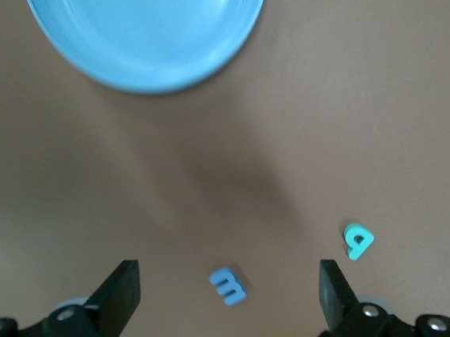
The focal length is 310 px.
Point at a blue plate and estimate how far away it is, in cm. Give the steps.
Position in the image: (149, 25)
Edges: (40, 26), (253, 26)
Apparent span = 253 - 40 = 213 px
Actual span ≈ 17.3 cm
Distance from the camera = focal length * actual span / apparent span = 310 * 17.3 / 213 = 25.2 cm
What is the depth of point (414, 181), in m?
0.285
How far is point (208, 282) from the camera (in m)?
0.317
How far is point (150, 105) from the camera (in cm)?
28.2
